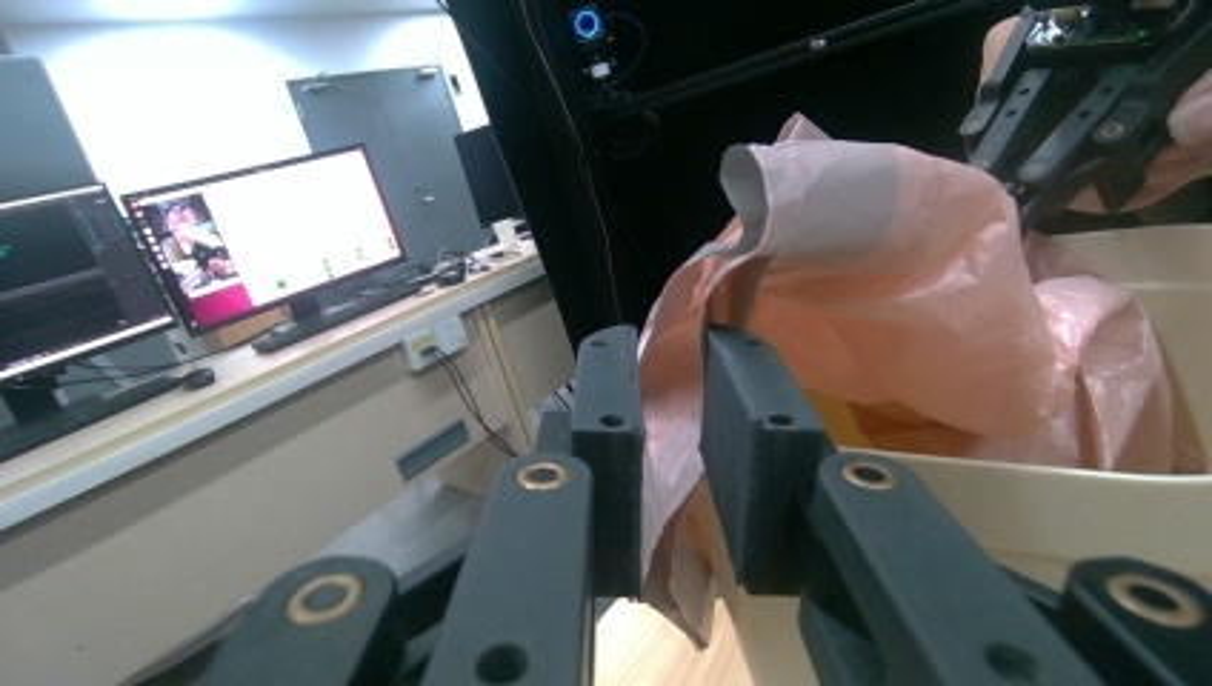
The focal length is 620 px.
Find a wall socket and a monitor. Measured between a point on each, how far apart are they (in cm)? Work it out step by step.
Wall socket: at (444, 335), depth ≈ 155.7 cm
Monitor: at (264, 235), depth ≈ 158.7 cm
Difference in the image plane ≈ 54.0 cm
Depth difference = 158.7 - 155.7 = 3.0 cm
Straight-line distance = √(difference in the image plane² + depth difference²) = √(54.0² + 3.0²) = 54.1 cm
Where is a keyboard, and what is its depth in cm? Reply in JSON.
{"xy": [81, 413], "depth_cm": 129.0}
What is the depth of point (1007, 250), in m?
0.14
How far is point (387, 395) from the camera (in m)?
1.47
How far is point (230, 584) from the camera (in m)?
1.24
